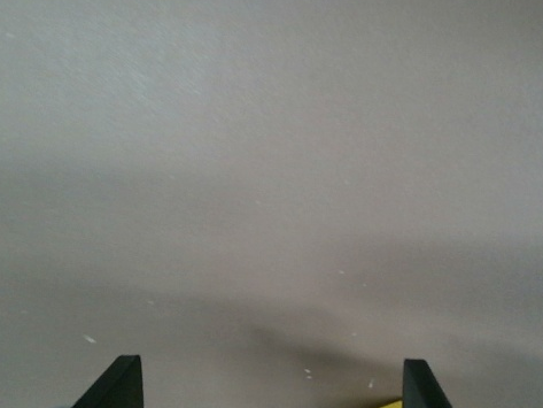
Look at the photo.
### Depth reading at the spot at pixel <14, 115> (centimetres)?
About 24.4 cm

### Tell me how far into the scene the spot at pixel <232, 399> sits, measured from the camera. I need it in centimetres.
About 23.5 cm

### Tell me the distance from the viewpoint to the spot at pixel <97, 159>. I need it in centimetres.
About 23.7 cm

### How far off is the spot at pixel <362, 339> from whoever took this picture (centimetres)?
About 21.8 cm

### What distance separates the spot at pixel <121, 12> from the camera (centimetres)?
About 22.7 cm

